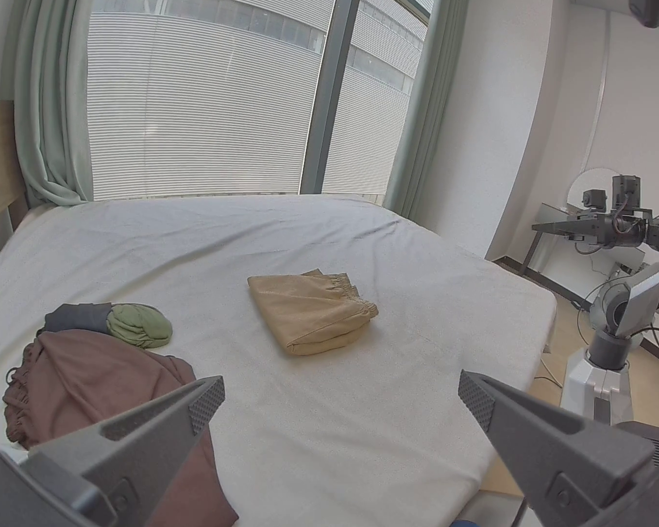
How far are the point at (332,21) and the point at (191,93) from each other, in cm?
Looks like 101.0 cm.
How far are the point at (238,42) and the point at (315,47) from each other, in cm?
Looks like 49.8 cm.
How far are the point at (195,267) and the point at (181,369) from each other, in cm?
Looks like 33.8 cm.
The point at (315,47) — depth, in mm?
It's roughly 1242 mm from the lens.
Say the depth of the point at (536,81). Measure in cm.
The depth is 126.7 cm.
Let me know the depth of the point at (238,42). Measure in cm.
100.0 cm from the camera.
